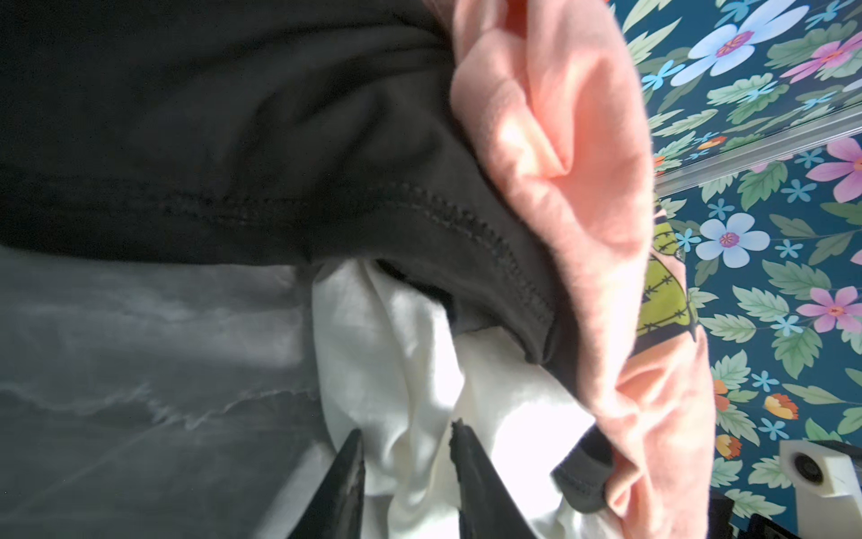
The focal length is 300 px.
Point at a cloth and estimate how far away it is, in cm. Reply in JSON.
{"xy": [405, 378], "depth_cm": 9.5}
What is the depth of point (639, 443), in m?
0.132
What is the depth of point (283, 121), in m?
0.085
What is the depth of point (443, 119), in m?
0.092
